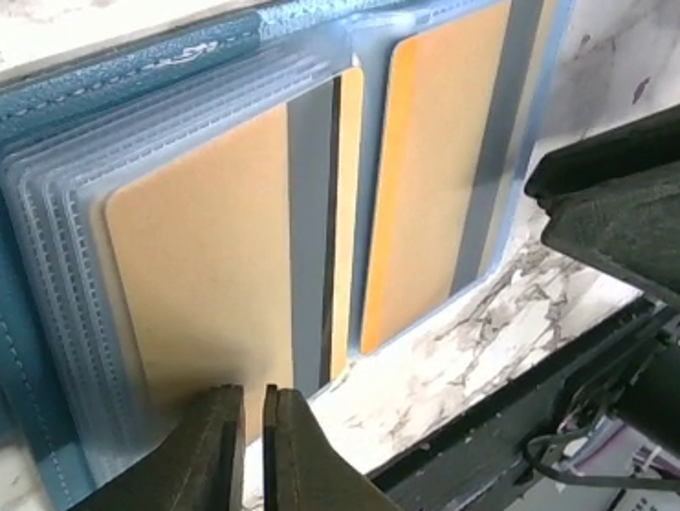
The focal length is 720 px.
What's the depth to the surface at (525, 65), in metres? 0.175 metres
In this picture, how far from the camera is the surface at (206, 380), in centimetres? 13.9 centimetres
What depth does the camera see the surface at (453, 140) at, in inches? 6.7 inches
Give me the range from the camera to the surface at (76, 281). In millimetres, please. 106 millimetres
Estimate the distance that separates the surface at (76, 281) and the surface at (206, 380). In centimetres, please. 4.2 centimetres
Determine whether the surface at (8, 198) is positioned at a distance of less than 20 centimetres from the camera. yes
